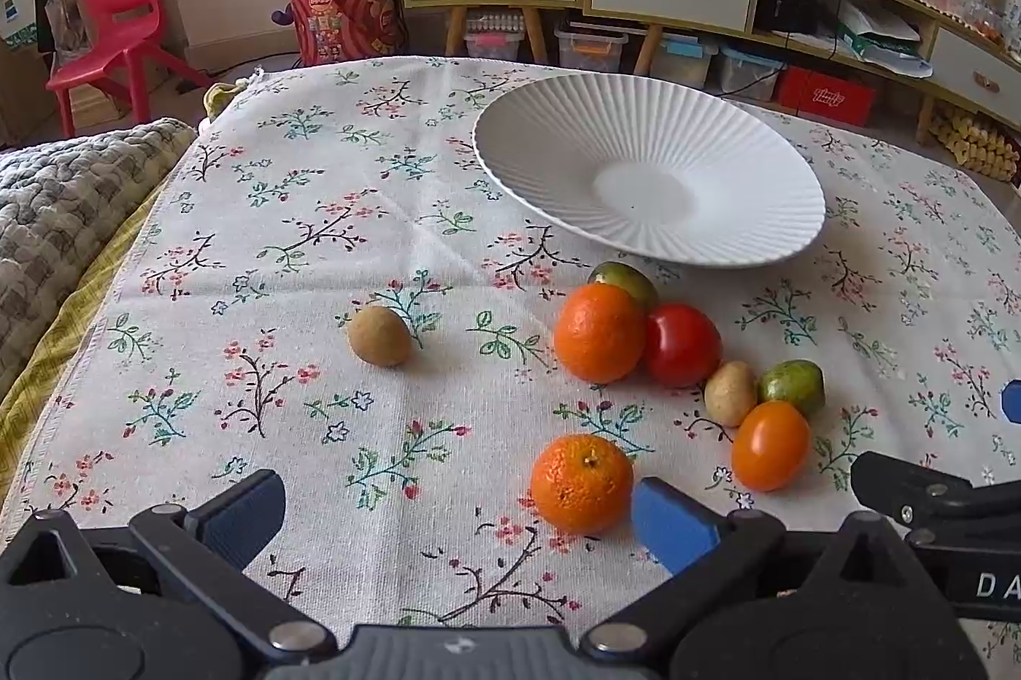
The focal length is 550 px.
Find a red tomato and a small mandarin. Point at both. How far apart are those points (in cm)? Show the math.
Red tomato: pixel (682, 345), depth ≈ 21.5 cm
Small mandarin: pixel (582, 484), depth ≈ 17.5 cm
Offset in the image plane ≈ 7.0 cm
Depth offset = 21.5 - 17.5 = 4.0 cm
Distance = √(offset in the image plane² + depth offset²) = √(7.0² + 4.0²) = 8.1 cm
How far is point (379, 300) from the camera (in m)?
0.267
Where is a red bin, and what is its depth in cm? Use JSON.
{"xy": [338, 4], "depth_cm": 102.6}
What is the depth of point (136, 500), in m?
0.198
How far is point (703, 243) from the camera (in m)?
0.263
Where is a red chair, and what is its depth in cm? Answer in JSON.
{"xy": [115, 26], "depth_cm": 101.3}
